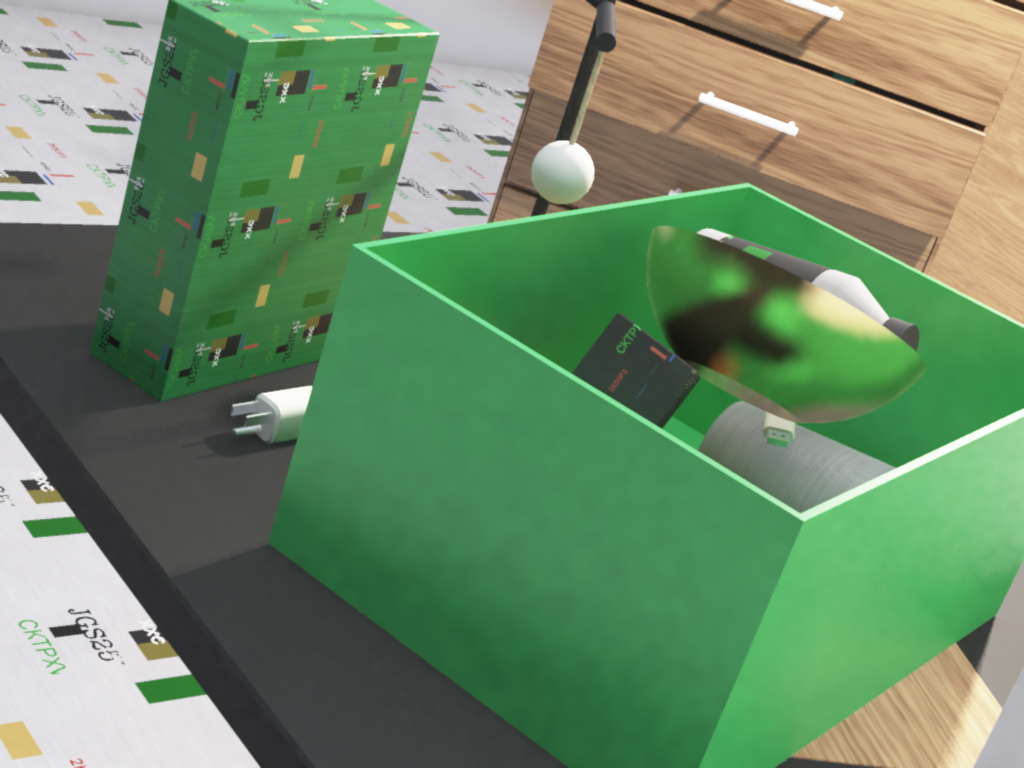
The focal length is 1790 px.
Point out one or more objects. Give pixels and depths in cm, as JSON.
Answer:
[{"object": "charger", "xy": [274, 415], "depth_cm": 100.3}, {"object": "USB stick", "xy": [778, 430], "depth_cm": 103.1}]

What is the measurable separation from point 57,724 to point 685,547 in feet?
3.632

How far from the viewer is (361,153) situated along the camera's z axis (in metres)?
1.059

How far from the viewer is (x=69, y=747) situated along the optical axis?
1.690 meters

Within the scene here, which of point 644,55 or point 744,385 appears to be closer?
point 744,385

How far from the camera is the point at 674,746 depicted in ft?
2.578

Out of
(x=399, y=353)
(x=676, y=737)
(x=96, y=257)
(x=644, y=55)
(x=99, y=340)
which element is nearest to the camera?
(x=676, y=737)

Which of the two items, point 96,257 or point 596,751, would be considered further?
point 96,257

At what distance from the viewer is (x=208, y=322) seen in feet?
3.345

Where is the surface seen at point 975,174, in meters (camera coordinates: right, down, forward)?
(0.978, -0.442, 3.782)

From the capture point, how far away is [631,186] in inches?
98.68

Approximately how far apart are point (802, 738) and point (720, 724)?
0.129 m

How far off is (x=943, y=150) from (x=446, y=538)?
5.346 feet

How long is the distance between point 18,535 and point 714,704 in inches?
53.66

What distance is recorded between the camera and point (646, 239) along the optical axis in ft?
3.508

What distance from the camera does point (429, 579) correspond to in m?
0.856

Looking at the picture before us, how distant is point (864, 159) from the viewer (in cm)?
234.5

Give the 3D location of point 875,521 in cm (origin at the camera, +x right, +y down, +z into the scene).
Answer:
(16.3, 6.2, 80.5)
